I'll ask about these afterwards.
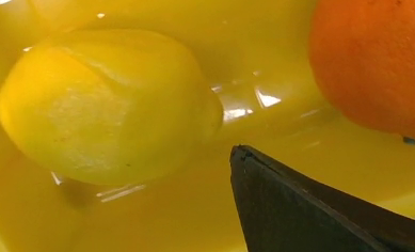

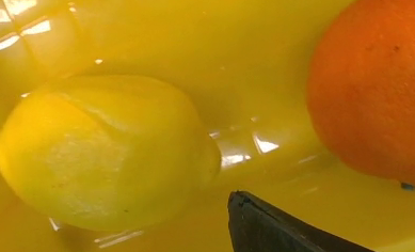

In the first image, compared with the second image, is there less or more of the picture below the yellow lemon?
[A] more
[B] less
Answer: [A] more
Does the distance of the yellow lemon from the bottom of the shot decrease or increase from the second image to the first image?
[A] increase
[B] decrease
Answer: [A] increase
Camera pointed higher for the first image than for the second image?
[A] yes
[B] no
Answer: [B] no
